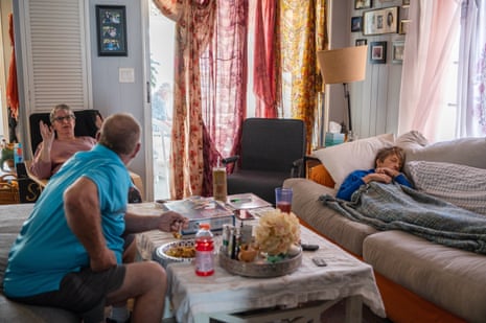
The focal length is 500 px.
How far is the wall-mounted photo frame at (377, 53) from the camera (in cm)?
421.5
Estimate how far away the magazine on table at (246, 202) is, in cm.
289.6
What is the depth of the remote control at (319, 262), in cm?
198.3
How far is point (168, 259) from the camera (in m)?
2.084
